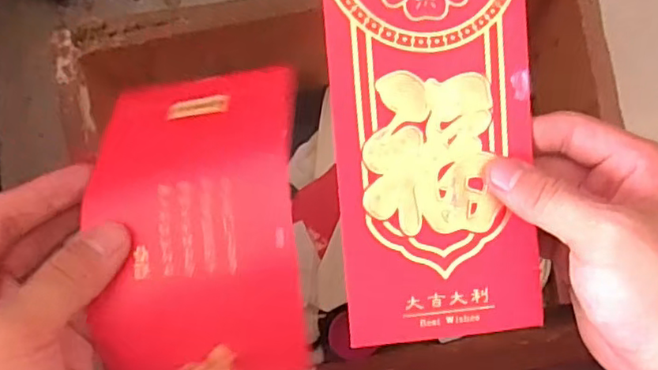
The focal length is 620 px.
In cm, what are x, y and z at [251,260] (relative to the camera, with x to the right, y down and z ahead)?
(-3.1, 3.2, 26.1)

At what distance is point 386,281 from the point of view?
267mm

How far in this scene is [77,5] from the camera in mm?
610

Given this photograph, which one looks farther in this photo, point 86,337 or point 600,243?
point 86,337

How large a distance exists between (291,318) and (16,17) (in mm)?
490

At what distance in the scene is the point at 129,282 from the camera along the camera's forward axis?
0.263 meters

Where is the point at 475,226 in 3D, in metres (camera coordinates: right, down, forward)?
(0.066, 0.019, 0.273)

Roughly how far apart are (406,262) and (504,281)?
0.046 meters

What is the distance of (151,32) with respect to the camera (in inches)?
16.91

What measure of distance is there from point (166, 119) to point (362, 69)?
0.094 meters

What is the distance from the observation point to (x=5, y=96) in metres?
0.618

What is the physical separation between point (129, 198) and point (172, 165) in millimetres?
22

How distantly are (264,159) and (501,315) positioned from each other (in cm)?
12.5

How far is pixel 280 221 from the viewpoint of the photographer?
10.24 inches

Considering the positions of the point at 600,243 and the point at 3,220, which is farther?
the point at 3,220

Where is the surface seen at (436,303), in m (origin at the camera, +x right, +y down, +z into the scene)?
(0.048, 0.053, 0.268)

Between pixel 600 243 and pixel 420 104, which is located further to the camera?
pixel 420 104

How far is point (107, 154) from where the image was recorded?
0.290 meters

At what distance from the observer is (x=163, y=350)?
10.86 inches

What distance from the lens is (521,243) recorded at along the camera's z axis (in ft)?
0.898
